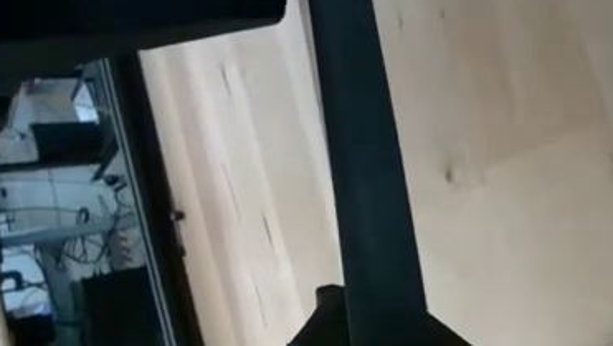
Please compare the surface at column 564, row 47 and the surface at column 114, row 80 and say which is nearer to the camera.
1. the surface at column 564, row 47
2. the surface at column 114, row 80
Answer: 1
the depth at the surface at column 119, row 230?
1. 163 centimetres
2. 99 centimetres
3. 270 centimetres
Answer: 3
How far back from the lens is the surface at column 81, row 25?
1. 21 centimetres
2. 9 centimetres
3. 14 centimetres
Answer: 3
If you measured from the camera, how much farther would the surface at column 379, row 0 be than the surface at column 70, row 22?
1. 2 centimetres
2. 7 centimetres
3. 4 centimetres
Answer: 2
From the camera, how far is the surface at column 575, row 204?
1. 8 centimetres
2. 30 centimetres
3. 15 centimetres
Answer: 3
